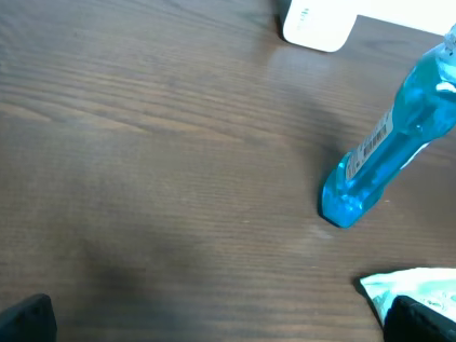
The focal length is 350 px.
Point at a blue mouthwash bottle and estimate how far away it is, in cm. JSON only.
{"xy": [434, 103], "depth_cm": 19.3}
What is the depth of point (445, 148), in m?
0.391
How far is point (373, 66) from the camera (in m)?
0.467
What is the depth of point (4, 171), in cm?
22.8
